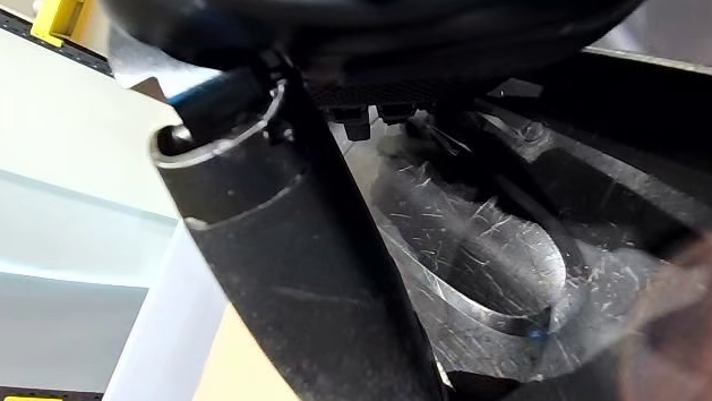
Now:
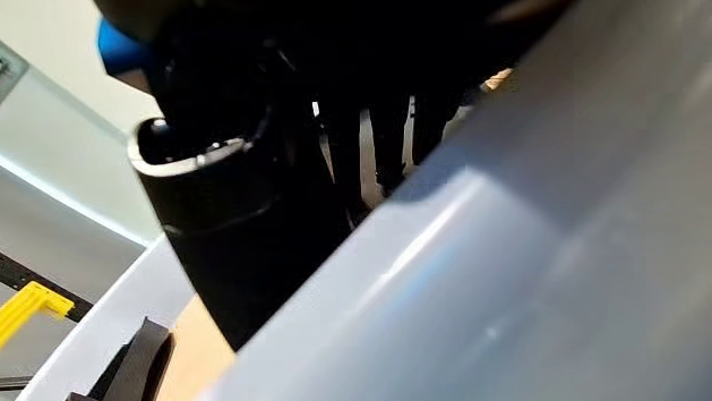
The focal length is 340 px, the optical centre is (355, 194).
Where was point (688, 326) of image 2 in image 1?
out of view
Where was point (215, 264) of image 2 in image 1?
on the gripper
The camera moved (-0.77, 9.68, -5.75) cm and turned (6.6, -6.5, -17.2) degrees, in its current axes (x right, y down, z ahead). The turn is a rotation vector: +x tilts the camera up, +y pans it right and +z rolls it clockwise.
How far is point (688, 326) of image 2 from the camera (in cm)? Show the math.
In image 1: out of view, so can't triangulate
Depth by eye: about 3.9 cm
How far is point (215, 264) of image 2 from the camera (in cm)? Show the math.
In image 1: it moves with the camera, so can't triangulate
Depth by eye: about 6.6 cm
